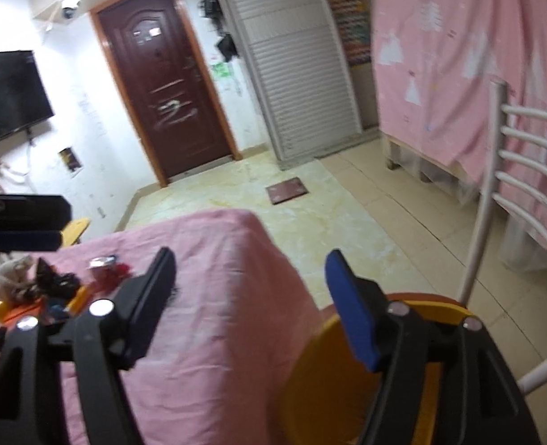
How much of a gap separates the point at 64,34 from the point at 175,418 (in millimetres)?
2947

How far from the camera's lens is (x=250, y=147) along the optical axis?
268.2 centimetres

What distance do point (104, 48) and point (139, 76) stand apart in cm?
47.3

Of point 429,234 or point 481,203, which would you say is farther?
point 429,234

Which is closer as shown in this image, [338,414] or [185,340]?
[185,340]

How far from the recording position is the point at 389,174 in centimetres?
168.9

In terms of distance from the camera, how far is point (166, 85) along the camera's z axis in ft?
7.34

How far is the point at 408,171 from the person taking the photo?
1598mm

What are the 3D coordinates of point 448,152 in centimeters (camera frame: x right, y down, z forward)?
(83.9, -30.0, 108.9)

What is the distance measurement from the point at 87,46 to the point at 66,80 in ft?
1.59

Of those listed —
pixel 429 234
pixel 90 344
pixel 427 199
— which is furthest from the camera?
pixel 427 199

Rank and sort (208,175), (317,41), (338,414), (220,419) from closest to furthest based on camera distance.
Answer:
(220,419)
(338,414)
(317,41)
(208,175)

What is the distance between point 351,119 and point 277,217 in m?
1.08

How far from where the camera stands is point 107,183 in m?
2.09

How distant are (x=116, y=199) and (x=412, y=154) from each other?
237.4cm

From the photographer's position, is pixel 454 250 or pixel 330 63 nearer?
pixel 454 250

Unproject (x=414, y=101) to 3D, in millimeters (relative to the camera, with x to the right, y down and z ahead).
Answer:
(745, -591, 1189)

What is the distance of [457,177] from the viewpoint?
1.11m

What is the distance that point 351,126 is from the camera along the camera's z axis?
83.21 inches

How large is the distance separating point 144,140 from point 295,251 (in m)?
1.94

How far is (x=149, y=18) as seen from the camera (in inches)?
73.00

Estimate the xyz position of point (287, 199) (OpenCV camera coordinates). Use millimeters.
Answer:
(91, -152, 1830)

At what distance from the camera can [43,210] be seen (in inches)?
3.80
